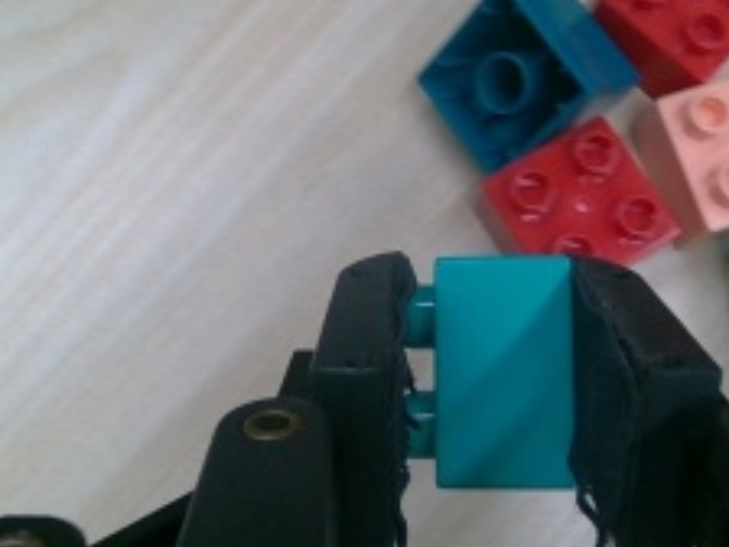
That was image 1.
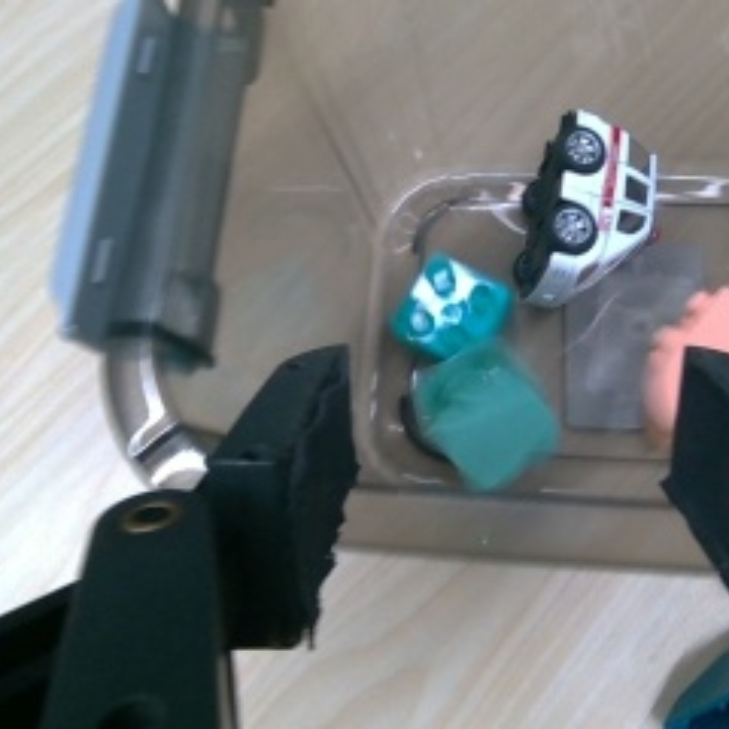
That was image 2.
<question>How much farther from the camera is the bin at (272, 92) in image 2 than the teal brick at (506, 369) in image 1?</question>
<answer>0.068 m</answer>
